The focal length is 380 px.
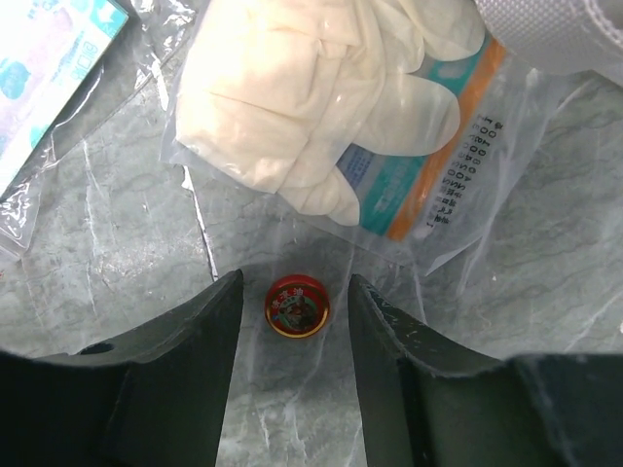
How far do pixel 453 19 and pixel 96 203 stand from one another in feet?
0.469

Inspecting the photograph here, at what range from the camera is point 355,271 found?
15.5 centimetres

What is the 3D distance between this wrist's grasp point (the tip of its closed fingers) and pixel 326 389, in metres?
0.056

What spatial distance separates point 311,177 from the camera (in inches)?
5.50

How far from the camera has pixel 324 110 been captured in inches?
5.11

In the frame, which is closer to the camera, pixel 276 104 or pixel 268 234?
pixel 276 104

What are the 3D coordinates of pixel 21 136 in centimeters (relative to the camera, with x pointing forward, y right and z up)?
(12.6, -9.6, 3.3)

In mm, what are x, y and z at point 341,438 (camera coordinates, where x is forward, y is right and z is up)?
(177, 15, -95)

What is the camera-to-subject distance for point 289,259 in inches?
5.97

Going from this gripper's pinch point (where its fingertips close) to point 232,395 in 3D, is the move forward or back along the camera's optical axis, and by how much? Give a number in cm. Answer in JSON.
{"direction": "forward", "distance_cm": 1.9}

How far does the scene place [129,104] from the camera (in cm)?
13.3

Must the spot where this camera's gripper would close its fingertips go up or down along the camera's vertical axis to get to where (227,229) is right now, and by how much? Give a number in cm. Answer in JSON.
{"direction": "up", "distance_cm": 2.0}

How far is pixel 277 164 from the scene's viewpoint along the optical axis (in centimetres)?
13.6

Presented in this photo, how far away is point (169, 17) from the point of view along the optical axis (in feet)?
0.411

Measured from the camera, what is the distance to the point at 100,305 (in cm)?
15.3

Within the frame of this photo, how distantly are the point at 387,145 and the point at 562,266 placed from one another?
0.302ft

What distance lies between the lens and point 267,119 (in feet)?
0.419

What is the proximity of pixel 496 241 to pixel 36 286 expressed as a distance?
7.31 inches

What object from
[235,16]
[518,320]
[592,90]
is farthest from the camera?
[518,320]

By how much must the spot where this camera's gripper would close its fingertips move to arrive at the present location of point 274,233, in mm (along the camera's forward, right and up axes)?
(-1, -8, 18)

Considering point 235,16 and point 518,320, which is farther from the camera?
point 518,320

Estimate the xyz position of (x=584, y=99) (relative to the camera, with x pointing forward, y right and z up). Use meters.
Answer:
(0.140, 0.102, 0.051)

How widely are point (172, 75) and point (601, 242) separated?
0.180m

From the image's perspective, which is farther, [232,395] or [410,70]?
[232,395]

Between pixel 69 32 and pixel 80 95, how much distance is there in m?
0.022

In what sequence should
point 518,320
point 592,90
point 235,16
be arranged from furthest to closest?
point 518,320
point 592,90
point 235,16

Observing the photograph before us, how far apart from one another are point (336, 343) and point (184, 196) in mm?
87
